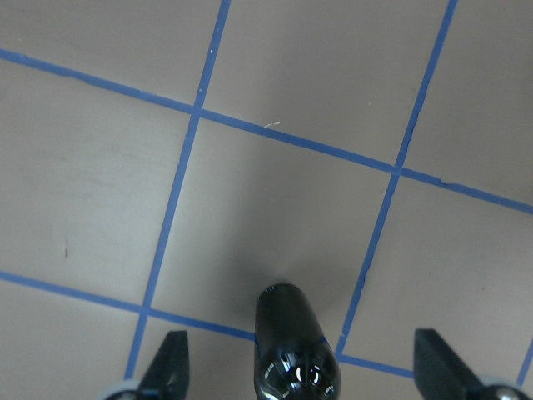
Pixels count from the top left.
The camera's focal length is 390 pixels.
Input: Compute the up-down displacement of the bottle @ (296,368) from the gripper's pointing axis in the gripper frame. Use cm. A rough figure will do.
Output: 9 cm down
